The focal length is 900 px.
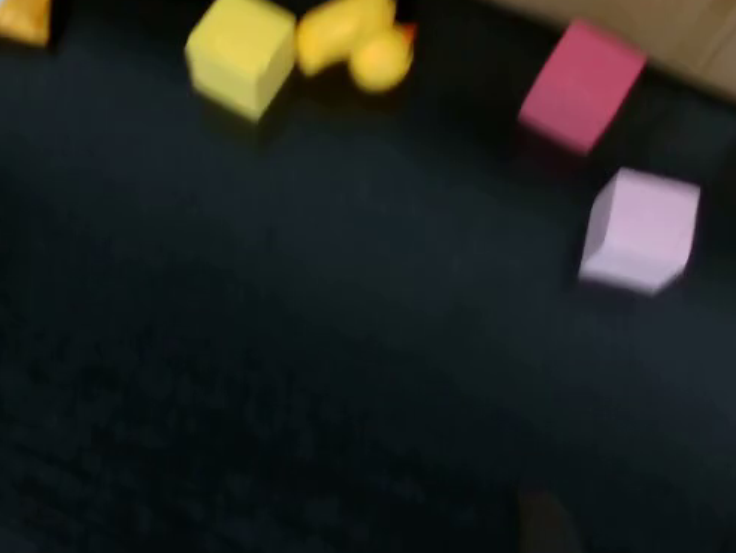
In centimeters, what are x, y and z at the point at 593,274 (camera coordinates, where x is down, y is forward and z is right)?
(-0.1, 43.3, 10.7)

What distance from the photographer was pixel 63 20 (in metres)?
0.452

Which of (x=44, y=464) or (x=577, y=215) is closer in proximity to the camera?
(x=44, y=464)

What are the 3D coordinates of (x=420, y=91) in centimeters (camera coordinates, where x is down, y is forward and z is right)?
(-9.3, 45.9, 2.6)

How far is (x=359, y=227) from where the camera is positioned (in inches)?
16.94

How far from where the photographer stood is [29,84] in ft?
1.433

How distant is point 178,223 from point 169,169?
28 mm

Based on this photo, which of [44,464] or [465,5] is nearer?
[44,464]

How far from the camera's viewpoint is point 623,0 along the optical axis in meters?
0.442

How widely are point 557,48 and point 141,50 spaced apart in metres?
0.202

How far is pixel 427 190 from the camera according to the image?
44.1 centimetres

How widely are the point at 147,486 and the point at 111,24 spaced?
22.7cm

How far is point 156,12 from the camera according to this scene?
1.501 feet

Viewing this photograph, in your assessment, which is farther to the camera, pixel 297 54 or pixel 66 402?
pixel 297 54

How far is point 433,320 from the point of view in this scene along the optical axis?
0.418 m

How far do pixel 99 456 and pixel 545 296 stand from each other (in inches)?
8.41

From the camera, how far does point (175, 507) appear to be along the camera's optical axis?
377 millimetres

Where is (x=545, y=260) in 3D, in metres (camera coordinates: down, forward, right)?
(-0.007, 0.435, 0.085)

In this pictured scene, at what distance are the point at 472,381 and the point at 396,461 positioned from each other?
5.1cm

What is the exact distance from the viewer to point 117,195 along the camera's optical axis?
0.423 meters

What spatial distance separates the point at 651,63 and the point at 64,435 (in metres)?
0.340
